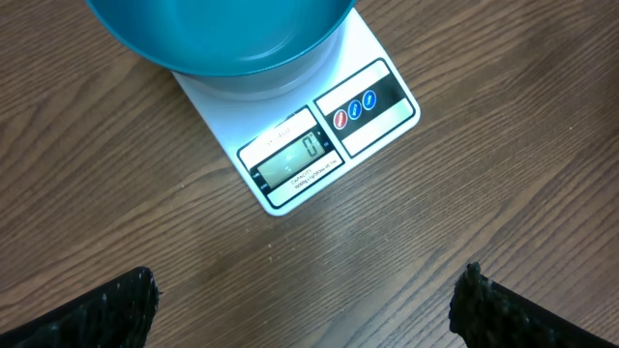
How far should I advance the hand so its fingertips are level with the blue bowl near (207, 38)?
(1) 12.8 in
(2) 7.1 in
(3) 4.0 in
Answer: 2
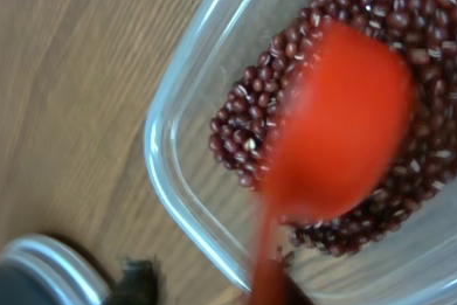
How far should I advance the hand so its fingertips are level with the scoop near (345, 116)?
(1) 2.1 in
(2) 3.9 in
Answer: 1
